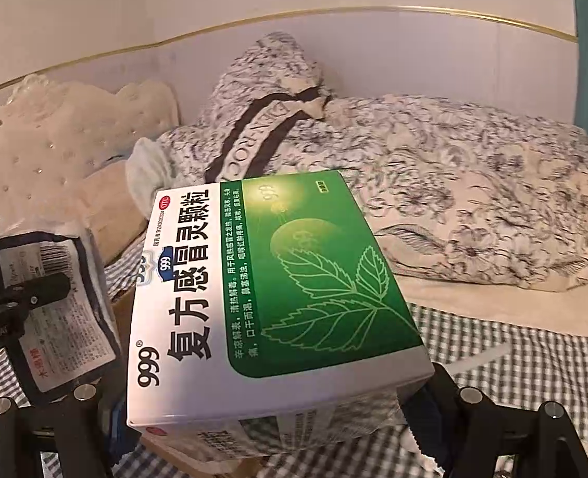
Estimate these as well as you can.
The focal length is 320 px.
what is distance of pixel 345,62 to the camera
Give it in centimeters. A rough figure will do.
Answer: About 115 centimeters from the camera.
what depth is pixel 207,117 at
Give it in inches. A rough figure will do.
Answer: Maybe 38 inches.
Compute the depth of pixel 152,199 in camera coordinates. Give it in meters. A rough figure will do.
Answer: About 0.79 meters from the camera.
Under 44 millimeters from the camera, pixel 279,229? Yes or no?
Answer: No
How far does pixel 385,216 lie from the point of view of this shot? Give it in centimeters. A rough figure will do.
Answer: Pixel 385,216 sits about 58 centimeters away.
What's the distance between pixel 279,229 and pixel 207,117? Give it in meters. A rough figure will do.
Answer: Looks like 1.00 meters.
